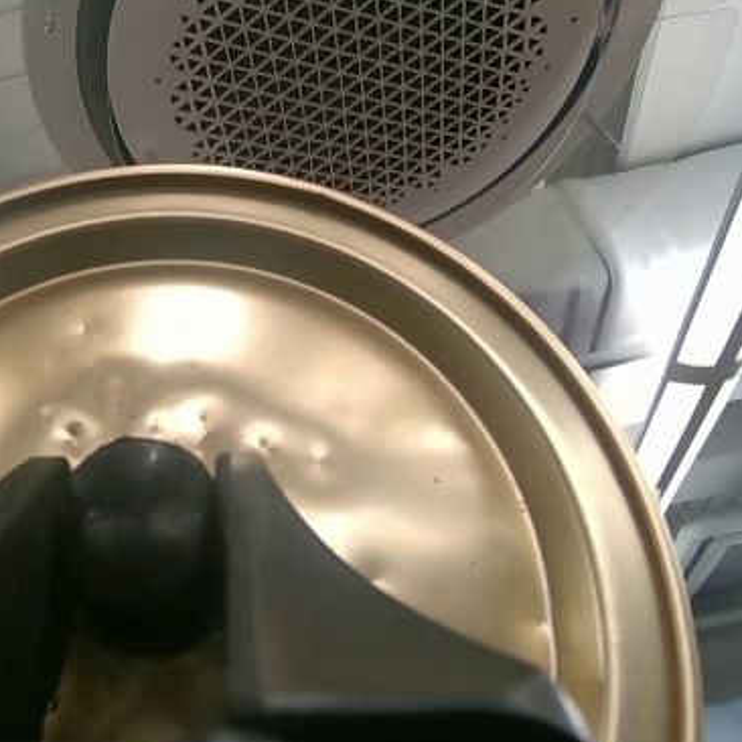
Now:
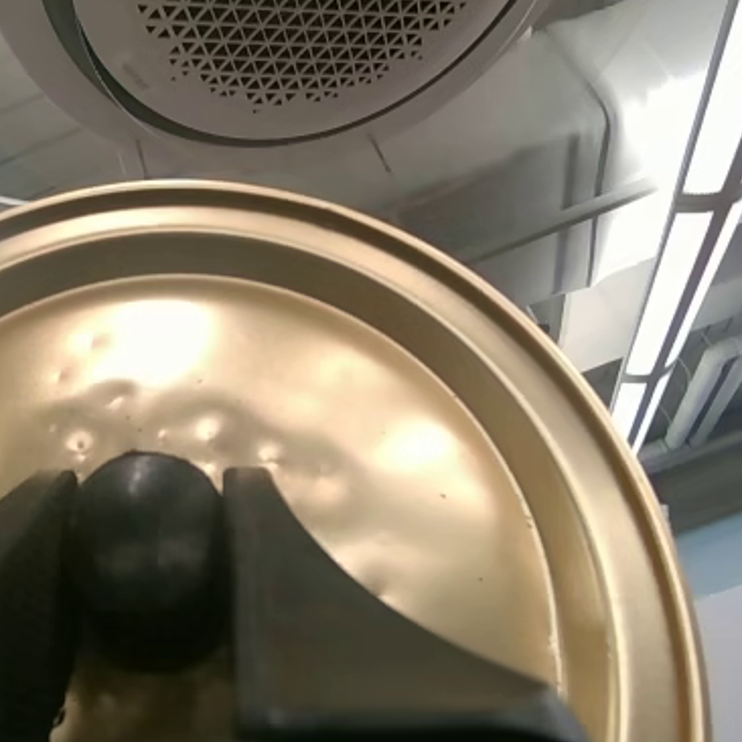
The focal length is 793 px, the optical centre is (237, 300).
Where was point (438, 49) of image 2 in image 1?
[456, 184]
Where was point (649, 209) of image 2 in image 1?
[642, 373]
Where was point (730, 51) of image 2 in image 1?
[736, 231]
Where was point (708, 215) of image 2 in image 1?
[700, 388]
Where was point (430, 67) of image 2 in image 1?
[446, 200]
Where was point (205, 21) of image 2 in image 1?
[233, 121]
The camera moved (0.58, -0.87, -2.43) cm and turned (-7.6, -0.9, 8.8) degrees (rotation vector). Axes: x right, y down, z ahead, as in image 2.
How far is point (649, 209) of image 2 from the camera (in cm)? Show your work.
In image 1: (642, 373)
Lens distortion: small
Without the rotation = (642, 373) rotated by (7.6, 0.9, -8.8) degrees = (657, 204)
Shift in x = 657 - 649 = 8 px, too small to triangulate
Depth by eye ≈ 234.8 cm
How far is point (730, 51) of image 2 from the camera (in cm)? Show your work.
In image 1: (736, 231)
Lens distortion: too large to triangulate
Depth by eye ≈ 166.4 cm
